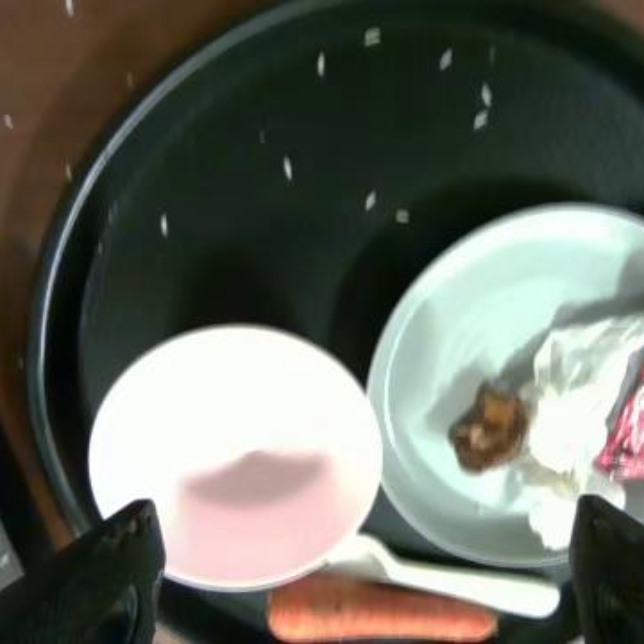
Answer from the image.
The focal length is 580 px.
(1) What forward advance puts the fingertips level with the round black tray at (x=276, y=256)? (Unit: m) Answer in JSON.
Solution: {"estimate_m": 0.185}
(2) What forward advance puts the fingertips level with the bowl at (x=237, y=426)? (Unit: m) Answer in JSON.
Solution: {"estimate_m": 0.153}
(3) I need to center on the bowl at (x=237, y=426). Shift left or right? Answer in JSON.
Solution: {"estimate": "left"}
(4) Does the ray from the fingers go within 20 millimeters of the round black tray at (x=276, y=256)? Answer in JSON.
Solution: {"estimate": false}
